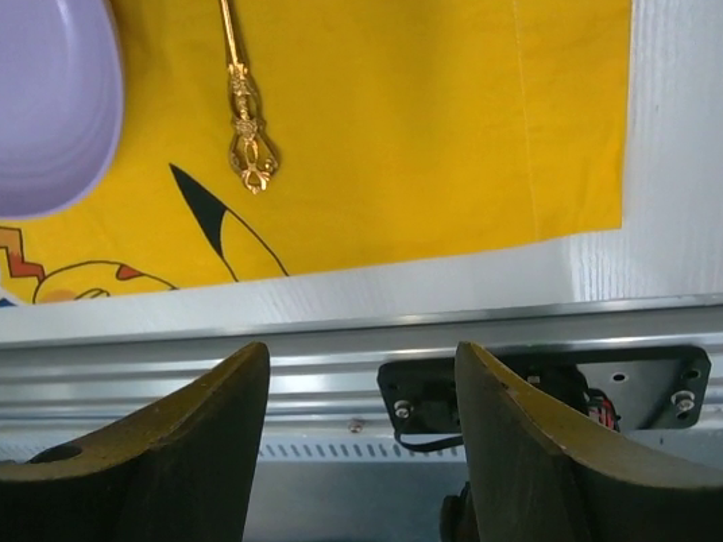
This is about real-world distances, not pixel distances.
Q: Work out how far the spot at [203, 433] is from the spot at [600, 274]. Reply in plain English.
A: Just about 244 mm.
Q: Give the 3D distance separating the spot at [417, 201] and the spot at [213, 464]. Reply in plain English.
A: Approximately 190 mm.
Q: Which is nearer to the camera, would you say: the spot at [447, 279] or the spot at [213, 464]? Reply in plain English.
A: The spot at [213, 464] is closer.
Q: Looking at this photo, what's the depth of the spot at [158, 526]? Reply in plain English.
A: It's roughly 71 mm from the lens.
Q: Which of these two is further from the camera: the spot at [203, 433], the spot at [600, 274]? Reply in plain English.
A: It's the spot at [600, 274].
